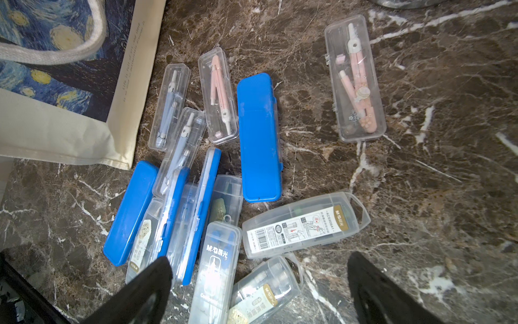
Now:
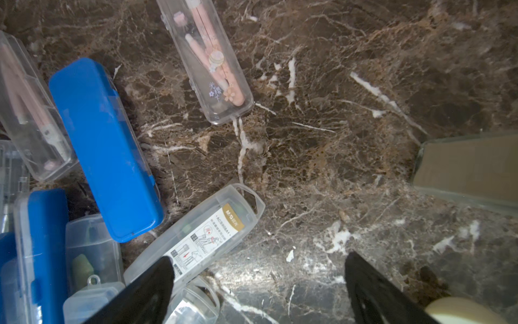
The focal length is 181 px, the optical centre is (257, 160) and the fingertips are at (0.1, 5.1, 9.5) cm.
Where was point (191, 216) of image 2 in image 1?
[303, 204]
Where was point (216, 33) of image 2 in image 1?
[367, 74]
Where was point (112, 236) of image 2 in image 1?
[244, 194]
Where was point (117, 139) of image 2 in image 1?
[269, 131]
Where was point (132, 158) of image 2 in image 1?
[275, 147]
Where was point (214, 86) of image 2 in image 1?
[355, 113]
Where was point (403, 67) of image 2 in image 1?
out of view
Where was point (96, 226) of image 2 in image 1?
[232, 184]
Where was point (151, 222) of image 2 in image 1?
[274, 196]
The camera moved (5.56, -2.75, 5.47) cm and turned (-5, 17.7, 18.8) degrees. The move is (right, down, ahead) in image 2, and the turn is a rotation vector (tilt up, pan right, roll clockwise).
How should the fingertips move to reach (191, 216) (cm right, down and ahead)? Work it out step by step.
Same point in image 1: (303, 204)
Lens distortion: small
Without the rotation = (303, 204) rotated by (5, -17.7, -18.8) degrees = (255, 179)
Shift in x = 255 - 191 = 64 px
Pixels from centre = 255 - 257 = -2 px
Depth = (focal length * move right - pixels from centre * move ahead) / shift = (181 * 5.56 - (-2) * 5.47) / 64 = (1006.36 - (-10.94)) / 64 = 1017.3 / 64 = 15.9 cm
Right of the camera: about -5.8 cm
Down from the camera: about 4.6 cm
Offset = (right, down, depth) - fingertips = (-5.8, 4.6, 15.9) - (0.1, 5.1, 9.5) = (-5.9, -0.5, 6.4) cm
If I closed now, would that point be between the fingertips? no
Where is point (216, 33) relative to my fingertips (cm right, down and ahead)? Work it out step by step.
Same point in image 1: (367, 74)
Lens distortion: small
Without the rotation = (367, 74) rotated by (5, -17.7, -18.8) degrees = (273, 43)
Shift in x = 273 - 216 = 57 px
Pixels from centre = 273 - 257 = 16 px
Depth = (focal length * move right - pixels from centre * move ahead) / shift = (181 * 5.56 - 16 * 5.47) / 57 = (1006.36 - 87.52) / 57 = 918.84 / 57 = 16.1 cm
Right of the camera: about -3.7 cm
Down from the camera: about -10.5 cm
Offset = (right, down, depth) - fingertips = (-3.7, -10.5, 16.1) - (0.1, 5.1, 9.5) = (-3.8, -15.6, 6.6) cm
If I closed now, would that point be between the fingertips? no
